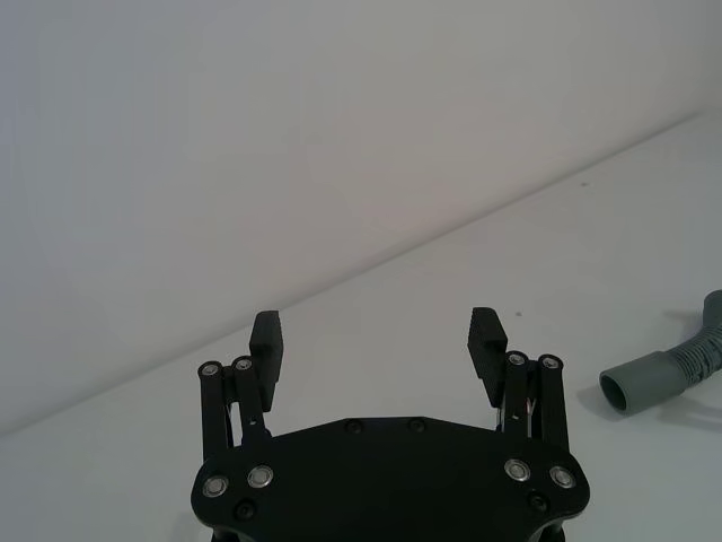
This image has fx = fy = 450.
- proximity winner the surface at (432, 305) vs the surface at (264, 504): surface at (264, 504)
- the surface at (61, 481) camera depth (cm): 29.6
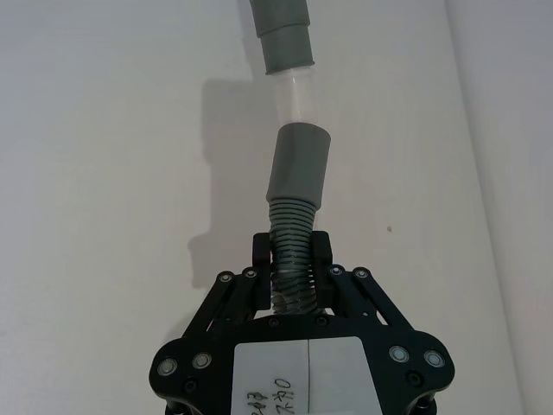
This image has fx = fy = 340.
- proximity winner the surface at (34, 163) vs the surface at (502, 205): surface at (34, 163)
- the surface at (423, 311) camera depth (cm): 27.2
